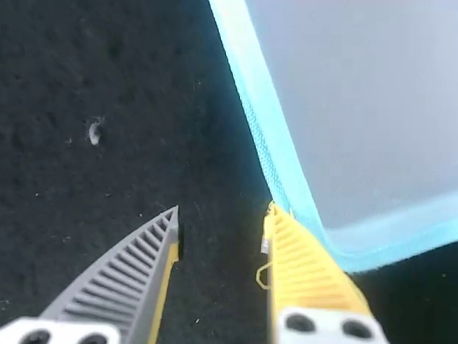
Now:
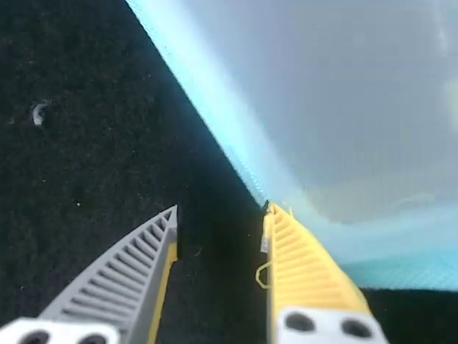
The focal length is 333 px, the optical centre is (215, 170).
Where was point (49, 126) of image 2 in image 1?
[104, 144]
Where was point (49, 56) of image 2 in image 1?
[94, 67]
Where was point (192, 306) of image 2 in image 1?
[250, 302]
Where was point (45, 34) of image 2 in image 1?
[86, 40]
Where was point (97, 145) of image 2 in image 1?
[152, 159]
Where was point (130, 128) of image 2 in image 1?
[182, 140]
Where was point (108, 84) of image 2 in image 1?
[158, 95]
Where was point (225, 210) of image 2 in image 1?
hidden
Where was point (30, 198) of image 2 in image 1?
[95, 211]
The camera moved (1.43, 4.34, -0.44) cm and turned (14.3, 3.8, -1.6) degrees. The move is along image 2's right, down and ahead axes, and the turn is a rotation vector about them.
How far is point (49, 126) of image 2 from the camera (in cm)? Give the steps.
In image 1: (104, 144)
Lens distortion: small
With the camera's turn undone = (104, 144) rotated by (-14.3, -3.8, 1.6) degrees = (77, 225)
Disparity in y = 225 − 126 = 99 px
Pixels from centre = 225 − 170 = 55 px
Depth = (focal length × move down − pixels from centre × move ahead) / disparity = (333 × 4.34 − 55 × (-0.44)) / 99 = (1445.22 − (-24.2)) / 99 = 1469.42 / 99 = 14.8 cm
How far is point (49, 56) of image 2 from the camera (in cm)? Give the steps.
In image 1: (94, 67)
Lens distortion: small
With the camera's turn undone = (94, 67) rotated by (-14.3, -3.8, 1.6) degrees = (76, 148)
Disparity in y = 148 − 56 = 92 px
Pixels from centre = 148 − 170 = -22 px
Depth = (focal length × move down − pixels from centre × move ahead) / disparity = (333 × 4.34 − (-22) × (-0.44)) / 92 = (1445.22 − 9.68) / 92 = 1435.54 / 92 = 15.6 cm
